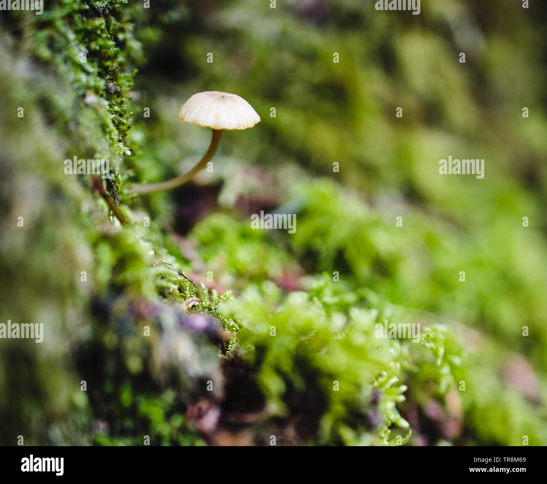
Guess how far the mushroom stem is from the lens.
A: 52 millimetres B: 32 millimetres C: 84 millimetres D: 137 millimetres
C
